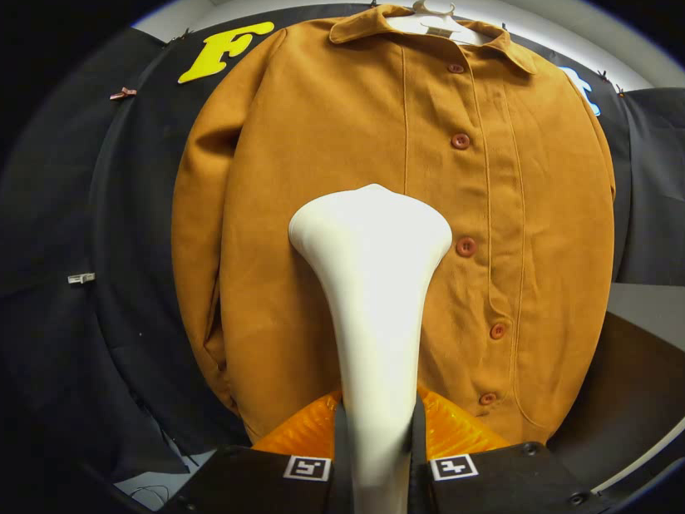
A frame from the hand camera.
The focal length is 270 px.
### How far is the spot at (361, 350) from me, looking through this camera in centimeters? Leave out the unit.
11.0

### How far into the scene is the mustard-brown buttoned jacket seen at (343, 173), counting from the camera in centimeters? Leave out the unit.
18.6

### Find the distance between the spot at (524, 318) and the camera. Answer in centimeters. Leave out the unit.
18.2

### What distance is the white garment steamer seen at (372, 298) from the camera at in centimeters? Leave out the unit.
11.6

